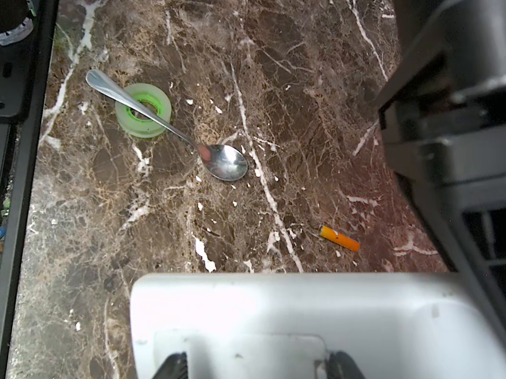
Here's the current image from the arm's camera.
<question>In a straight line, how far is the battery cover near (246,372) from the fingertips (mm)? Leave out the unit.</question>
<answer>13</answer>
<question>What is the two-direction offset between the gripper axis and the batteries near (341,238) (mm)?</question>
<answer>right: 92 / down: 105</answer>
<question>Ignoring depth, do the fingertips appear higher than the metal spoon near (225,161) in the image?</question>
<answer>no</answer>
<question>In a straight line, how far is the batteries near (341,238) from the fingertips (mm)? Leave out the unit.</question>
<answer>251</answer>
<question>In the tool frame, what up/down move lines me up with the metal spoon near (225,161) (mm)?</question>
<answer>down: 31</answer>
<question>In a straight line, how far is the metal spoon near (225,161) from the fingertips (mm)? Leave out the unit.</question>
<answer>225</answer>
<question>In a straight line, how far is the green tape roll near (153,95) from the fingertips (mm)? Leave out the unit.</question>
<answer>276</answer>
